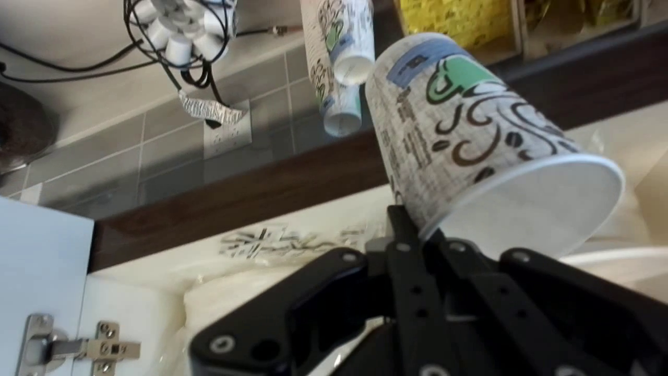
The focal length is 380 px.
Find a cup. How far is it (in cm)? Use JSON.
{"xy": [494, 181], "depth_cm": 12.6}
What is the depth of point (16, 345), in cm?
31.5
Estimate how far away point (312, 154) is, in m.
0.346
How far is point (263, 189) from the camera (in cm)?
35.1
